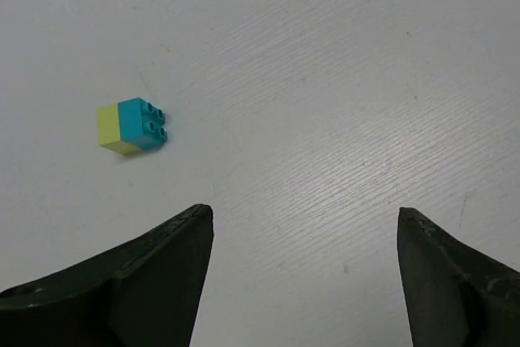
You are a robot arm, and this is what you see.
fingertips → the yellow-green brick at [108, 115] ... 0.26 m
